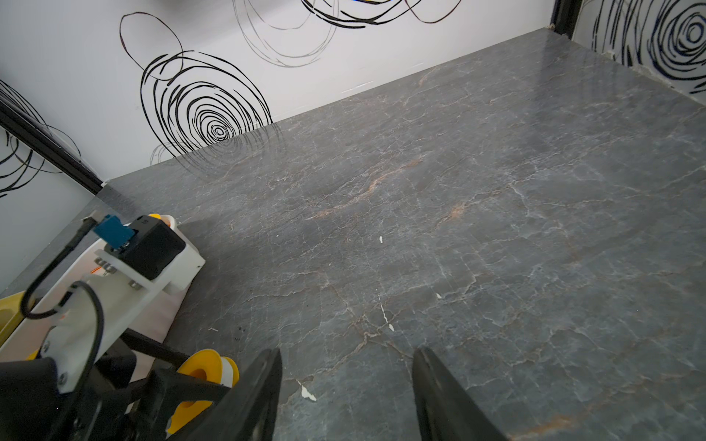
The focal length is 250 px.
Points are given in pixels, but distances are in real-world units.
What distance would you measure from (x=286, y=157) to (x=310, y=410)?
372 millimetres

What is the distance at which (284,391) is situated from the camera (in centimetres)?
20.8

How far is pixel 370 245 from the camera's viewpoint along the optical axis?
27.3 cm

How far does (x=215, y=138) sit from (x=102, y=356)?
1.976ft

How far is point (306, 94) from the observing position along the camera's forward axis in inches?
22.39

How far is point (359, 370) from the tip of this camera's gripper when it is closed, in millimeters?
122

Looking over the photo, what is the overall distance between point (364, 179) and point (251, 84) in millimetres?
399

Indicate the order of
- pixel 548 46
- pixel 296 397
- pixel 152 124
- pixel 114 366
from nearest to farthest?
pixel 114 366 → pixel 296 397 → pixel 548 46 → pixel 152 124

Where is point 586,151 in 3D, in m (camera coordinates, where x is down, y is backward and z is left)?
(-0.066, -0.258, -0.253)

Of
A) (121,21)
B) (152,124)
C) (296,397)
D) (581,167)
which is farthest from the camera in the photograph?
(152,124)

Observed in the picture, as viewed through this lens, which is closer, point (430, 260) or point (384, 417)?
point (384, 417)

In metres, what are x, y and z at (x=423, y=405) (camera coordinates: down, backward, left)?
(0.059, -0.084, -0.027)

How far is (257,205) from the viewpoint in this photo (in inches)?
15.45

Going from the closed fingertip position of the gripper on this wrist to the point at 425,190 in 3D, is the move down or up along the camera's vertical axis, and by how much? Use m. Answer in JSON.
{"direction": "up", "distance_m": 0.084}

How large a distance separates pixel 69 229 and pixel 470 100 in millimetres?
895

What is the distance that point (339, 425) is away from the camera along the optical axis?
0.181 m

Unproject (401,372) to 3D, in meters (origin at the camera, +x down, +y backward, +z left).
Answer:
(0.109, -0.189, -0.043)

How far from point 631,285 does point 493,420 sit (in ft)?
0.446

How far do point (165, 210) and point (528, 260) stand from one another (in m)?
0.584

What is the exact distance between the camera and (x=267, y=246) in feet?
1.069

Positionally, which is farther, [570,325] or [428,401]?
[570,325]

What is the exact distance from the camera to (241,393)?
0.070 m

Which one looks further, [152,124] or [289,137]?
[152,124]

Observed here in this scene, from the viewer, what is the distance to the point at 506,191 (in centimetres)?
26.0

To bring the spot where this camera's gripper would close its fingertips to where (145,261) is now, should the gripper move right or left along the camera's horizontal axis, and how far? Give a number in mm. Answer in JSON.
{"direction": "left", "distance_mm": 129}

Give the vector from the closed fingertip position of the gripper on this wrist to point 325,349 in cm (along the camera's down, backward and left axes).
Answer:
(5.6, -12.3, 1.8)

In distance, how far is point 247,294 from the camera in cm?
28.6
